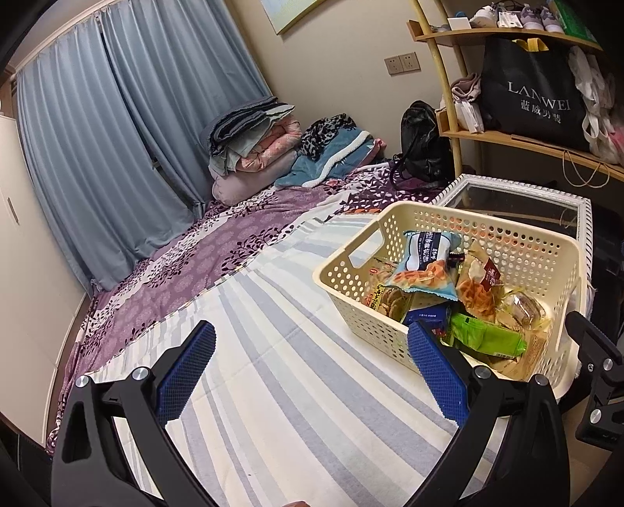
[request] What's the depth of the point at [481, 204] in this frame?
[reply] 450 mm
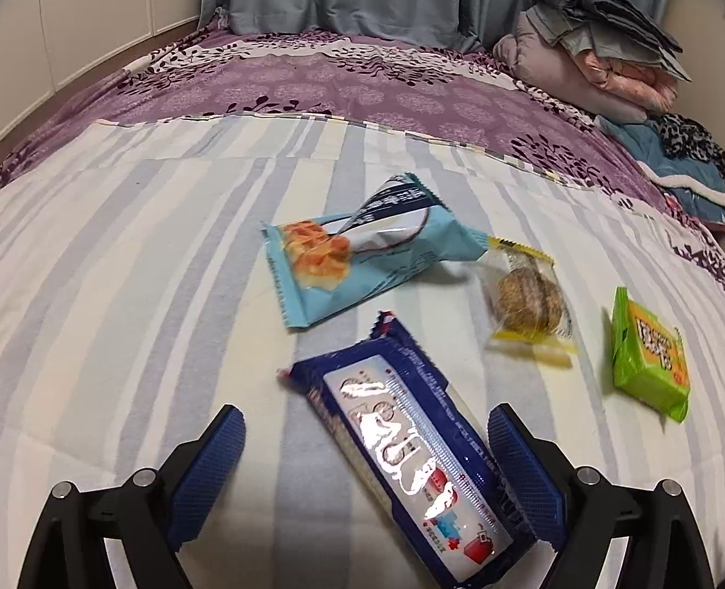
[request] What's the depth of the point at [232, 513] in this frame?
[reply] 92 mm
